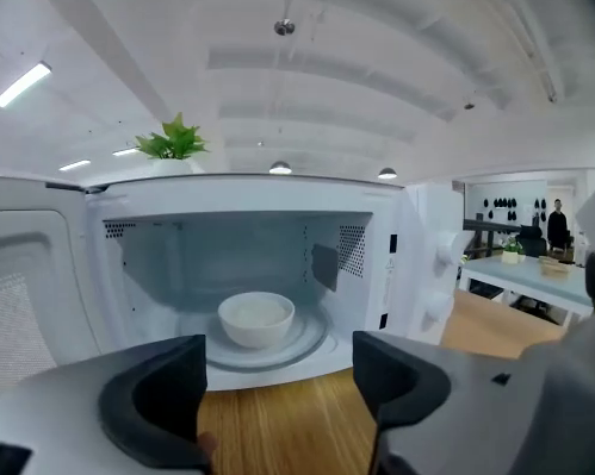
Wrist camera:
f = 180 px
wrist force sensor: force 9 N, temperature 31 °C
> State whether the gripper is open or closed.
Open.
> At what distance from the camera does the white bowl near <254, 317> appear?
~22.9cm
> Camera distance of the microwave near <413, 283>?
~19.6cm
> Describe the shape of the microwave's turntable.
The turntable is a flat, round disc.
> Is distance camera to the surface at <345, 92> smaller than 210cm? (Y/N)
N
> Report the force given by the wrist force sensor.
The wrist force sensor reads 9 N.
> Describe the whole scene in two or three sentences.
A white microwave stands with its door open on a wooden surface, and a white bowl sits on the turntable inside. A green plant is visible above the microwave, under a white ceiling with several lights. To the right, a person in dark clothes stands in the background beyond a table.
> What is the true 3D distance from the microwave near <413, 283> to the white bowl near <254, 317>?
~20.9cm
